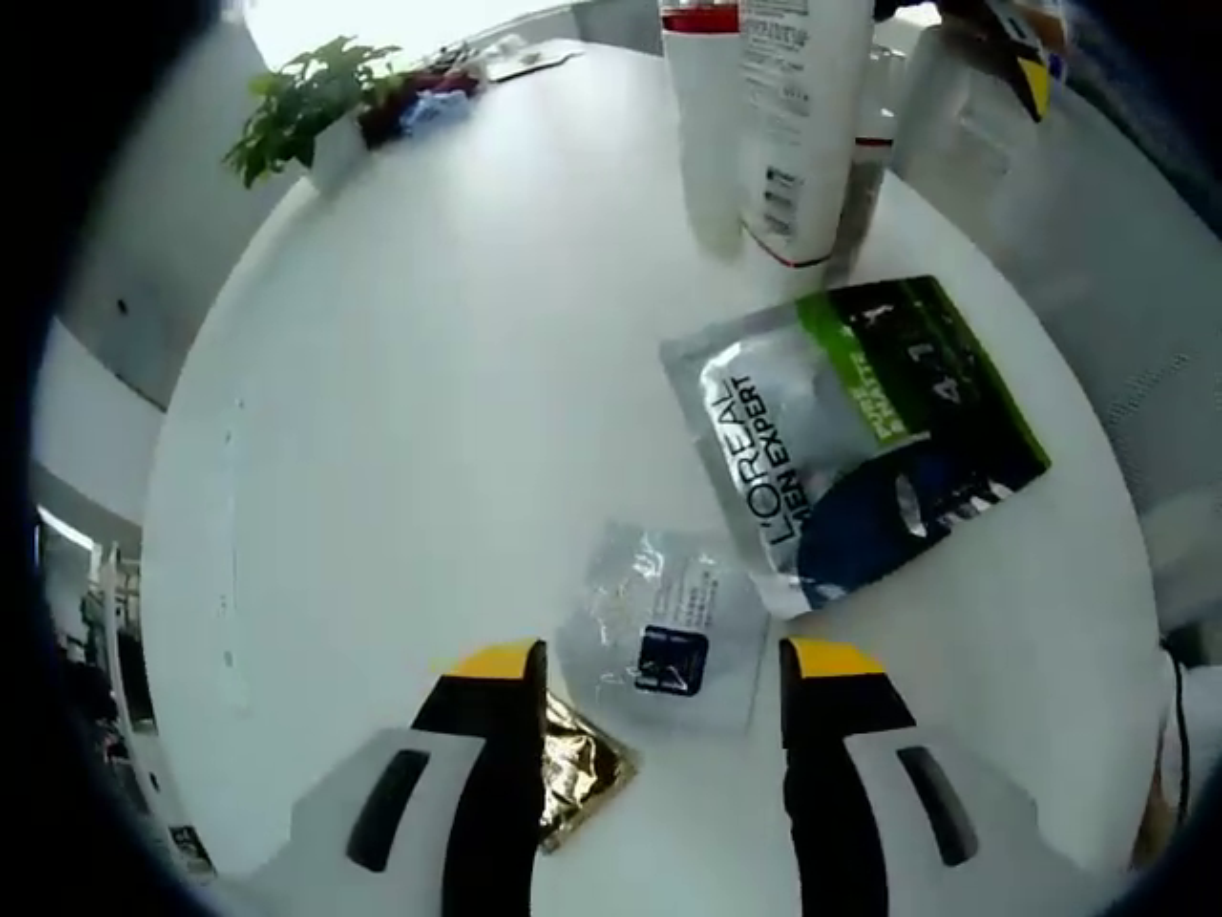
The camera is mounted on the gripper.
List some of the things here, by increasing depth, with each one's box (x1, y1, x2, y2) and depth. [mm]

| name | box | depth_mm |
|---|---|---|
| gold foil packet | [538, 692, 636, 854] | 114 |
| L'Oreal face mask packet | [661, 277, 1048, 617] | 139 |

